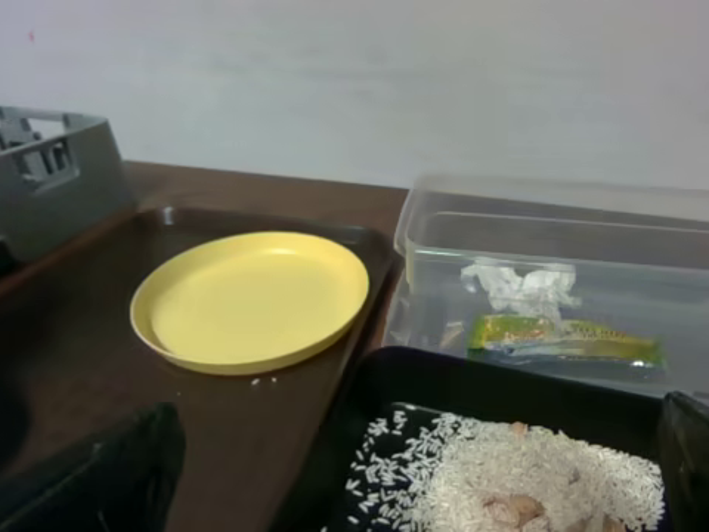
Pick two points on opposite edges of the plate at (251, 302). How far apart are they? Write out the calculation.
Actual span ≈ 18.0 cm
Edge pixels: (134, 327), (367, 280)
Span in pixels = sqrt((367 - 134)^2 + (327 - 280)^2) = 238 px
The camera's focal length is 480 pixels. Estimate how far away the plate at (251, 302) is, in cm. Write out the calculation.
Depth = focal length * actual span / span in pixels = 480 * 18.0 / 238 = 36.3 cm
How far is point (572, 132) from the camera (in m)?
0.538
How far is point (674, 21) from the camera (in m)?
0.465
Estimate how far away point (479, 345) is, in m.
0.343
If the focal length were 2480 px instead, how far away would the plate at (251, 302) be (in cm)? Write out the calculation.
Depth = focal length * actual span / span in pixels = 2480 * 18.0 / 238 = 187.6 cm
